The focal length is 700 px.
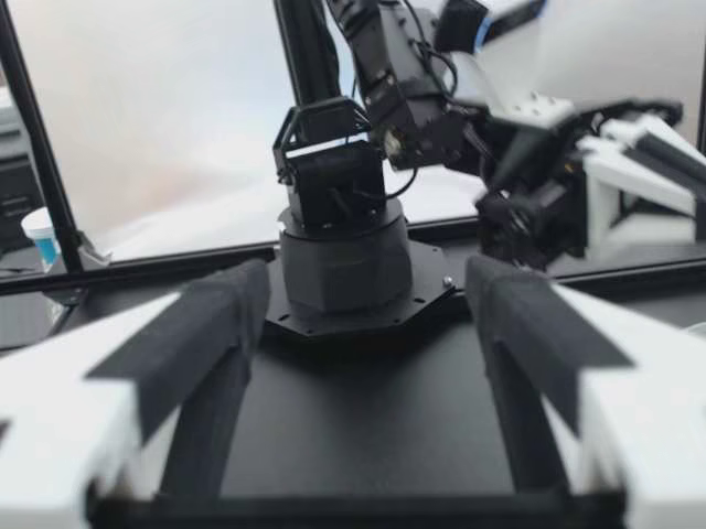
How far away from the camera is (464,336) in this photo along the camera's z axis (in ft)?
2.117

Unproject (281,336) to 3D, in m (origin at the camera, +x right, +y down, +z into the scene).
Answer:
(-0.064, 0.058, 0.662)

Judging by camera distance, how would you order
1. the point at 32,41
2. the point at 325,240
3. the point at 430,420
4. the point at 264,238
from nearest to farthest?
1. the point at 430,420
2. the point at 325,240
3. the point at 32,41
4. the point at 264,238

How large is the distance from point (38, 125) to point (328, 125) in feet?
1.200

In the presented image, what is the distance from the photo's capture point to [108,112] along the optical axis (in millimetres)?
777

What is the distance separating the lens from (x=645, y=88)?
81.5 cm

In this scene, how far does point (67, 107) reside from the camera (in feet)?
2.511

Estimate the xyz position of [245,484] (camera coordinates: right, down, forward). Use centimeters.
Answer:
(-7.3, 14.8, 49.5)

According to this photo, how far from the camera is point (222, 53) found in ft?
2.511

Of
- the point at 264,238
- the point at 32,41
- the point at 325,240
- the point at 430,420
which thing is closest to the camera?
the point at 430,420

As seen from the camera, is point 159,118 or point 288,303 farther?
point 159,118

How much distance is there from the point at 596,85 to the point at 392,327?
1.336ft

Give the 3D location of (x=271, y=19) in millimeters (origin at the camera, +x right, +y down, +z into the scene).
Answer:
(-84, -276, 756)

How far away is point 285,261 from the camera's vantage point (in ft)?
2.168

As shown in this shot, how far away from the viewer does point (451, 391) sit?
570 millimetres

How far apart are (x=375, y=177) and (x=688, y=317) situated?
313mm

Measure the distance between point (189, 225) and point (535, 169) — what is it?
53.3 centimetres

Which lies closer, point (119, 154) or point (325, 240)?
point (325, 240)

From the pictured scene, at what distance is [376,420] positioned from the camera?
54.6cm

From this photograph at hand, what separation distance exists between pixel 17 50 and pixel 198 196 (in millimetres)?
242

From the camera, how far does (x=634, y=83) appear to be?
813mm

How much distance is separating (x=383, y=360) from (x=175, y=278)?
1.048ft
